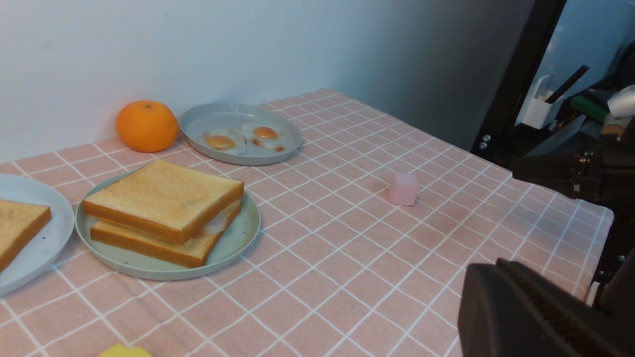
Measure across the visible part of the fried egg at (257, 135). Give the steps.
Physical size ≈ 7.5 cm
Edge pixels: (241, 131), (285, 142)
Size in the image = sqrt((285 - 241)^2 + (142 - 131)^2) = 45 px
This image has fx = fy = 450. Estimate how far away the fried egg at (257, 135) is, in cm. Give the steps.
Distance from the camera = focal length * physical size / size in the image = 450 * 7.5 / 45 = 75.0 cm
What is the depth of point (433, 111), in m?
1.509
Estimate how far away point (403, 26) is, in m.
1.095
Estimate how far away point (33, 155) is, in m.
0.552
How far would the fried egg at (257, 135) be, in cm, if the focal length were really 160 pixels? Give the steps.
Distance from the camera = focal length * physical size / size in the image = 160 * 7.5 / 45 = 26.7 cm
